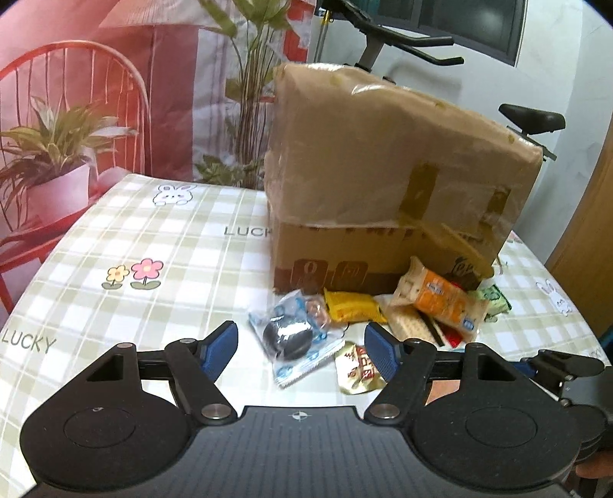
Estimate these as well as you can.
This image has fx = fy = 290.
Input: Which one's nearer, the taped cardboard box @ (387, 184) or the checked counter @ (153, 238)?
Output: The closer one is the taped cardboard box.
Input: Which one's nearer, point (523, 412) or point (113, 316)?
Output: The closer one is point (523, 412).
Input: Which one's nearer, point (326, 226) or point (88, 76)?
Output: The closer one is point (326, 226).
Input: What distance is point (93, 341) from the camera at?
Output: The camera is 22.6 centimeters from point (93, 341).
Input: What's the distance between the taped cardboard box @ (387, 184) and the checked counter @ (153, 238)?
Output: About 31.0 centimeters apart.
Input: Is the separation between point (365, 157) and the camera under 9 centimeters? Yes or no?
Output: No
Input: distance point (523, 412) and point (113, 316)
Output: Roughly 33.1 centimeters in a straight line.
